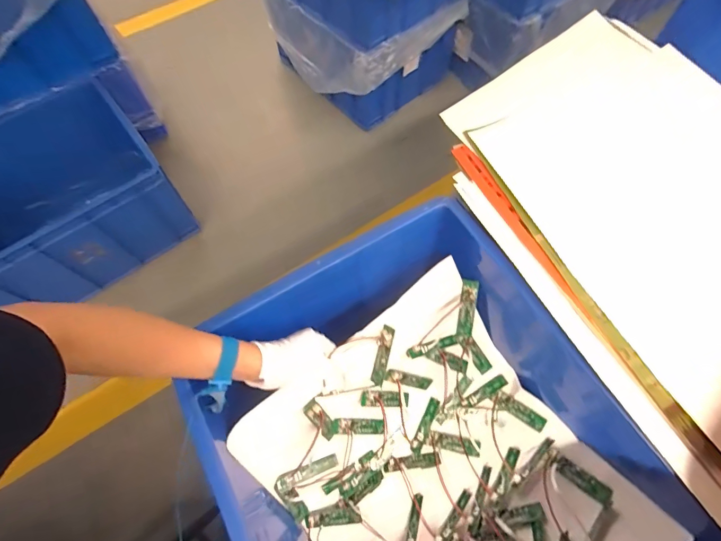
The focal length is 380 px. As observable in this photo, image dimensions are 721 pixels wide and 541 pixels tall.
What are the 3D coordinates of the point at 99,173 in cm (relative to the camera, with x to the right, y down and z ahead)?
(-83.6, -31.0, 123.5)

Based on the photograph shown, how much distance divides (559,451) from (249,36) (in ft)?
4.770

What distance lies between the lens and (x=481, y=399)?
0.571 meters

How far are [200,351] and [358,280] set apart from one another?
234 millimetres

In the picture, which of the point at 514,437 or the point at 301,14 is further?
the point at 301,14

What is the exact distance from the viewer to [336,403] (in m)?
0.508

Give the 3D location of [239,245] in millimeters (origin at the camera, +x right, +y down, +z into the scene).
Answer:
(-460, -96, 1468)

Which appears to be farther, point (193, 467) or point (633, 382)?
point (193, 467)

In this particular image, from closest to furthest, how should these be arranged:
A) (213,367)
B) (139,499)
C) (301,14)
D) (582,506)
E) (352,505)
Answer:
(213,367) < (582,506) < (352,505) < (139,499) < (301,14)

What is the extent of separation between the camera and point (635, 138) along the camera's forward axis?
57.0 cm

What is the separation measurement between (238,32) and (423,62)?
0.639 meters

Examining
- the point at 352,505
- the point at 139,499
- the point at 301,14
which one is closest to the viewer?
the point at 352,505

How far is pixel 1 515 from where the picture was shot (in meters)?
0.853

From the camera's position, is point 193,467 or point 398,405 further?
point 193,467

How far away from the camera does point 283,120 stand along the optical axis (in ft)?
4.539

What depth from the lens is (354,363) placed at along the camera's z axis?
1.623 feet

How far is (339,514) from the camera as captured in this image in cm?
53.5

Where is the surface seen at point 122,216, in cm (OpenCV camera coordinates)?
(-57.4, -13.1, 93.0)

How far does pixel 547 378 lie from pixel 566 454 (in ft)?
0.350

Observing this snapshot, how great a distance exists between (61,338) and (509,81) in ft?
2.114

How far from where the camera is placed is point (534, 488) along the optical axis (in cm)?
48.9

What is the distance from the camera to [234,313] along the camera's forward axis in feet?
1.491

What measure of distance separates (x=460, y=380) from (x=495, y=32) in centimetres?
116.8
